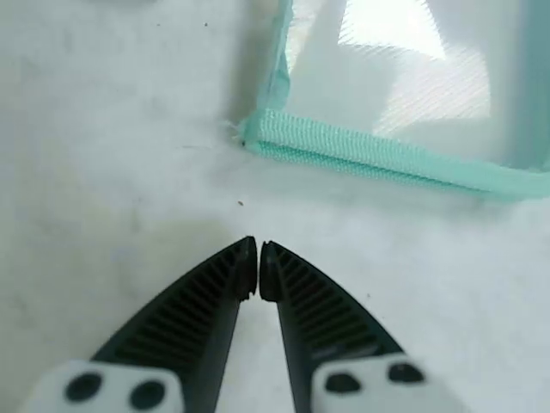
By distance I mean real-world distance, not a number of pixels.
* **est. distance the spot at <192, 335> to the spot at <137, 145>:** 10.1 centimetres.
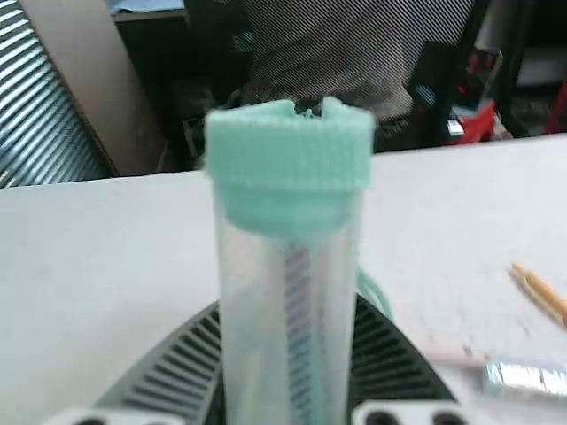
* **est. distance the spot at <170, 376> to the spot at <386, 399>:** 6.3 centimetres.
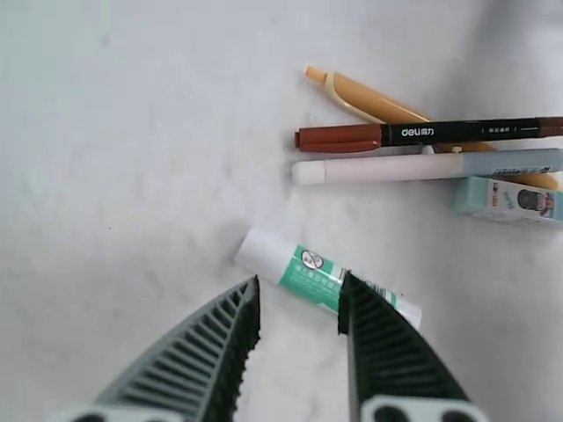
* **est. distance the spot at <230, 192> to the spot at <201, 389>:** 9.9 centimetres.
